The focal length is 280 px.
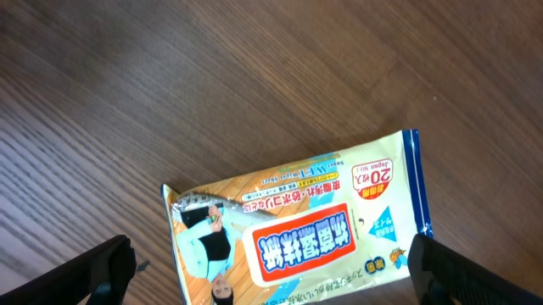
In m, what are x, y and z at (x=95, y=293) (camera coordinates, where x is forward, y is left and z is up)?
(0.079, 0.051, -0.041)

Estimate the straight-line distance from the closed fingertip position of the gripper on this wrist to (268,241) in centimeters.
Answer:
12.0

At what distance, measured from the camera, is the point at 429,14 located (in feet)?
0.841

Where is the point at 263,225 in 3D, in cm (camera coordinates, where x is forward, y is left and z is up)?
(21.0, 0.7, -5.5)

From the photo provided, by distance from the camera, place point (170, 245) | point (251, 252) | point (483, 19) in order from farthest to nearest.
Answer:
point (483, 19) → point (170, 245) → point (251, 252)

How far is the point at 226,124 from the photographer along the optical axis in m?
0.234

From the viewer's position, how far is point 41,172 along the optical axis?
0.704 ft

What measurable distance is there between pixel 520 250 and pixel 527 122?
0.449 feet

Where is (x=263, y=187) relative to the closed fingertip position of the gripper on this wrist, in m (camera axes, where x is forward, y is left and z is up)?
(0.119, 0.006, 0.007)

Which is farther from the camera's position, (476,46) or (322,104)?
(476,46)

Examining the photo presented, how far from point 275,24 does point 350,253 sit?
0.669 ft

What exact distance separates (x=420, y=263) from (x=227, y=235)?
14.6 centimetres

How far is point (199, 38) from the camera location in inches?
8.88

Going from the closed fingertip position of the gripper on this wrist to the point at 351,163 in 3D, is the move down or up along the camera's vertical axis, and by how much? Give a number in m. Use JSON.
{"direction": "up", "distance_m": 0.025}

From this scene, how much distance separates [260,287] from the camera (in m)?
0.212

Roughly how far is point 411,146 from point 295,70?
0.407ft

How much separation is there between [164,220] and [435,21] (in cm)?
30.7

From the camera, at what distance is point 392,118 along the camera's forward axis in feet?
0.846

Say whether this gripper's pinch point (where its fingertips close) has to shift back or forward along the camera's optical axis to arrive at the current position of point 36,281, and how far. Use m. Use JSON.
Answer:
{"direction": "back", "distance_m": 0.032}

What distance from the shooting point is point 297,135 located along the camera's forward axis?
0.245 meters

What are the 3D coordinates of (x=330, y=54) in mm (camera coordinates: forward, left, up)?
(244, -52, 88)

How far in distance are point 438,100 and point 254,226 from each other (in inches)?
8.33

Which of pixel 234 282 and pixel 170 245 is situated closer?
pixel 234 282

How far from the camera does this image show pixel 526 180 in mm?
287

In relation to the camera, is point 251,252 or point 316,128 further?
point 316,128

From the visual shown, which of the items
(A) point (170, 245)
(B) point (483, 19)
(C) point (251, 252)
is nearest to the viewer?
(C) point (251, 252)

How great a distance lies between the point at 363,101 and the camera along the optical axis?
252 mm
